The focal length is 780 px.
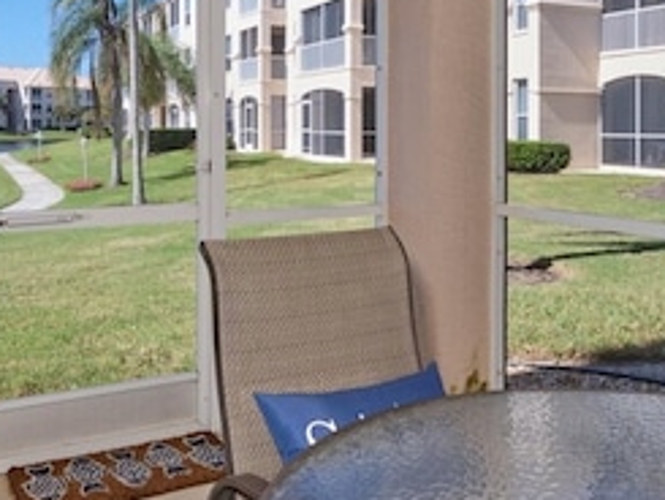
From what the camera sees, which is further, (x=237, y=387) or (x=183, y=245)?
(x=183, y=245)

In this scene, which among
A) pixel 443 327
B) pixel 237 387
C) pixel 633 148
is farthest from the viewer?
pixel 443 327

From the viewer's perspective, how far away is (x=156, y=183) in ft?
11.3

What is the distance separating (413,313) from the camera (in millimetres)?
2588

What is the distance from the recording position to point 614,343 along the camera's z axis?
3525mm

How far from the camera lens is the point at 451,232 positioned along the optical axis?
12.1ft

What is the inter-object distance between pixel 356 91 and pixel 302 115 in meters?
0.33

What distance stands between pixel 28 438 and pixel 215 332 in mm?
1519

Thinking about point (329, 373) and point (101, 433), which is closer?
point (329, 373)

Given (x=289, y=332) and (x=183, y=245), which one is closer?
(x=289, y=332)

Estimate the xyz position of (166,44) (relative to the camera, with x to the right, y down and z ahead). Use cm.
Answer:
(-74, -93, 341)

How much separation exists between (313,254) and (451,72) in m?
1.55

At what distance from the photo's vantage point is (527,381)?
12.6ft

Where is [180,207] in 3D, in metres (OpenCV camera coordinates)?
(-0.68, -0.20, 3.50)

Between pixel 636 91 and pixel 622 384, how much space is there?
1218 mm

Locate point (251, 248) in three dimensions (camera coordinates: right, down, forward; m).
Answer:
(-0.24, -0.01, 2.34)

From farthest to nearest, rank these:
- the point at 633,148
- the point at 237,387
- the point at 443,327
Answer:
the point at 443,327
the point at 633,148
the point at 237,387

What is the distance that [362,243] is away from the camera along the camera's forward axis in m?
2.54

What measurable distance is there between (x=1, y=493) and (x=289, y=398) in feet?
5.45

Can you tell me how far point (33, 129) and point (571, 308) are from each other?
2.48m

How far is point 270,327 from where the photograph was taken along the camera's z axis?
2.27m

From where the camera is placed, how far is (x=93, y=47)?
3305 mm

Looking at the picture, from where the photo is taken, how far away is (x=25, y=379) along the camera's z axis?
3296 millimetres
